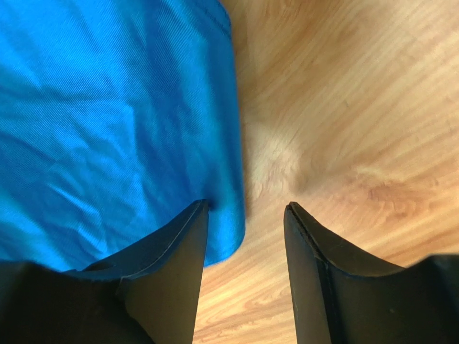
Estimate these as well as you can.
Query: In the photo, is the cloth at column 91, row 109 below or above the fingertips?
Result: Above.
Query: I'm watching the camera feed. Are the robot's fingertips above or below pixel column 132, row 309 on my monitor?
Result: Above.
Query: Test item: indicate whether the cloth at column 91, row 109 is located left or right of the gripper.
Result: Left.
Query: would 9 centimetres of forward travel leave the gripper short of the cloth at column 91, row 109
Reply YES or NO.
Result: NO.
